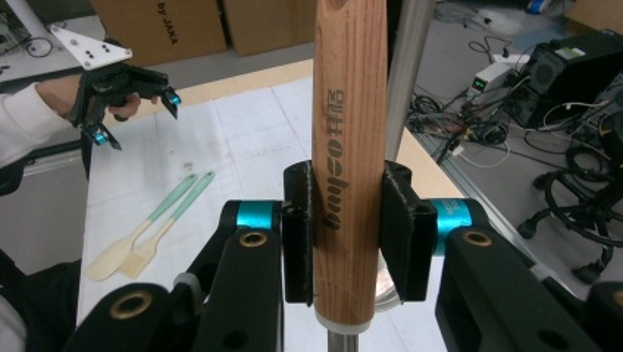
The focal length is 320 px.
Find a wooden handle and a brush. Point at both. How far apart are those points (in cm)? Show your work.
Wooden handle: at (351, 22), depth ≈ 8.0 cm
Brush: at (109, 260), depth ≈ 45.8 cm
Offset across the image ≈ 34.2 cm
Depth offset = 45.8 − 8.0 = 37.8 cm
Straight-line distance = √(offset across the image² + depth offset²) = √(34.2² + 37.8²) = 51.0 cm
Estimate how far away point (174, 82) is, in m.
1.82
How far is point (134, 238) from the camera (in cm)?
47.9
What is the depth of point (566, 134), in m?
1.44
